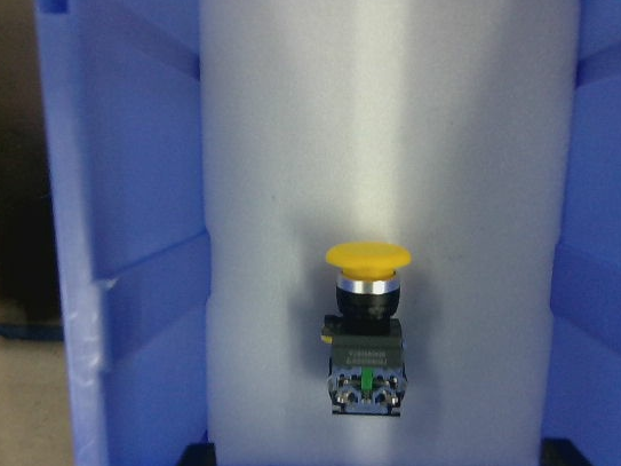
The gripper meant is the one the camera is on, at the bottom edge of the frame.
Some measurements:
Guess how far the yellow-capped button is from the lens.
Roughly 236 millimetres
